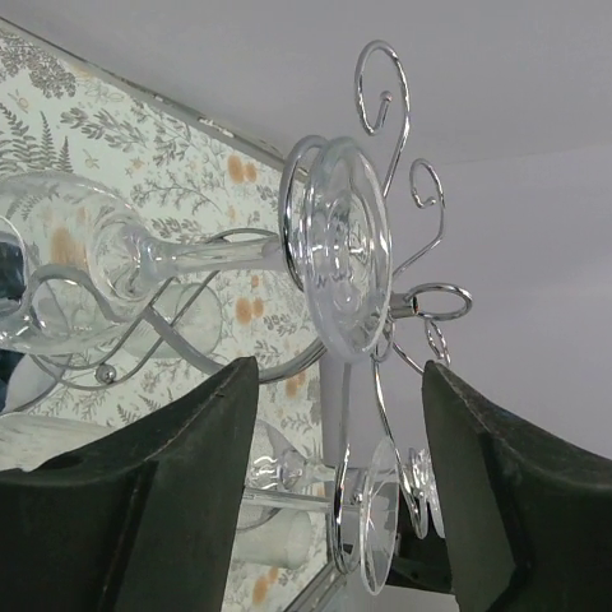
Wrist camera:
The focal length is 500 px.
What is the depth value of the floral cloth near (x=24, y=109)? I'd say 42.1 centimetres.
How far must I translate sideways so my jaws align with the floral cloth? Something like 27.3 centimetres left.
